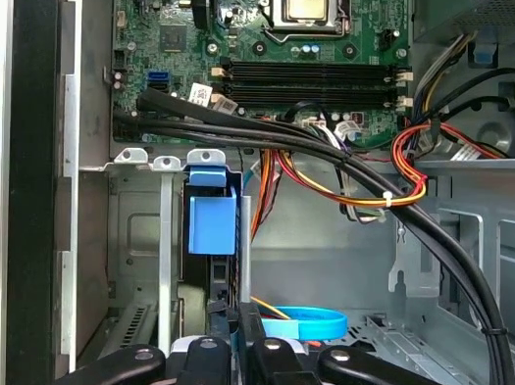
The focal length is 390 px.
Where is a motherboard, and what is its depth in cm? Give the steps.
Pixel: (252, 21)
Edge pixels: (115, 35), (408, 35)
Size in the image = 408 - 115 = 293 px
Physical size ≈ 24.4 cm
Distance from the camera = focal length * physical size / size in the image = 390 * 24.4 / 293 = 32.5 cm
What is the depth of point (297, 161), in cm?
33.4
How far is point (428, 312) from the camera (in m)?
0.293
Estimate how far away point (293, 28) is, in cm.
31.6
